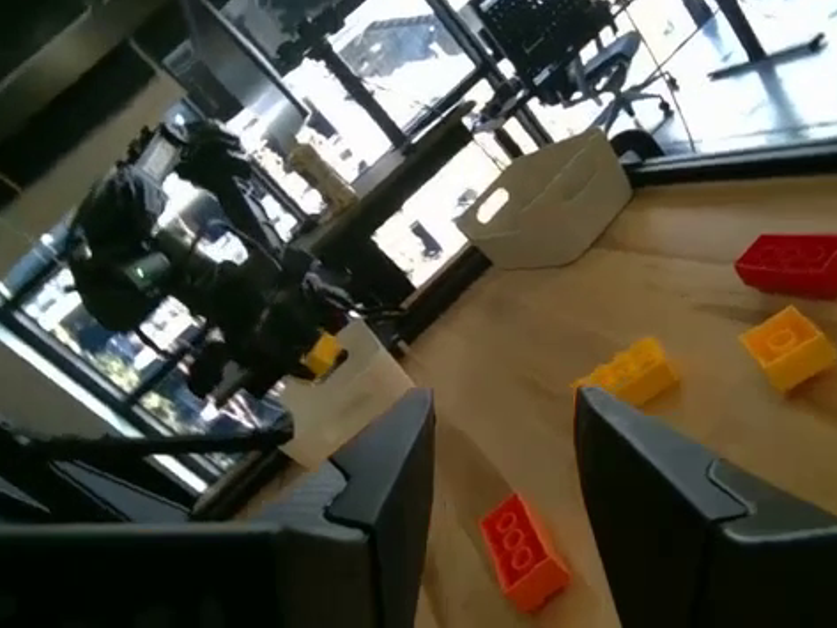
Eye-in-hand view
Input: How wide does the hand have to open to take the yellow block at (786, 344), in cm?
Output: 3.1 cm
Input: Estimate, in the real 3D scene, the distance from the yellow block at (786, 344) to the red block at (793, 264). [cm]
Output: 6.3 cm
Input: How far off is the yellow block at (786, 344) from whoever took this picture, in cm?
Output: 29.9 cm
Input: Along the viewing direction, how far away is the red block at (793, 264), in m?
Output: 0.335 m
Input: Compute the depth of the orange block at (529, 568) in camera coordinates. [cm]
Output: 30.1 cm
